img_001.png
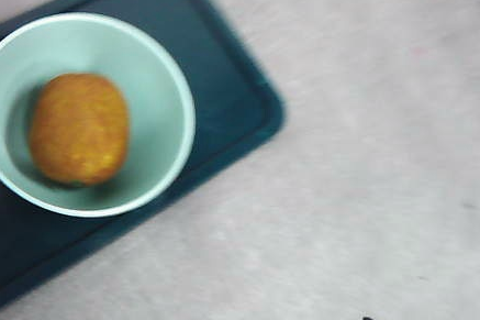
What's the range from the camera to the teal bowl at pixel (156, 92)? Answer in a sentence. Measured from the camera, the teal bowl at pixel (156, 92) is 31.7 cm away.
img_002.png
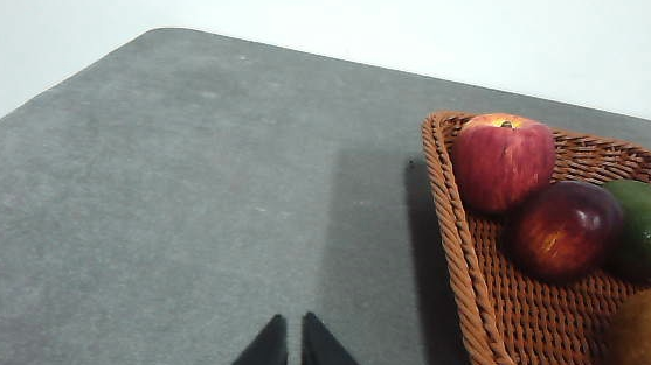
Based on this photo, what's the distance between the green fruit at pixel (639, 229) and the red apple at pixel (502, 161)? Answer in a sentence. The vector from the green fruit at pixel (639, 229) to the red apple at pixel (502, 161) has a length of 9.0 cm.
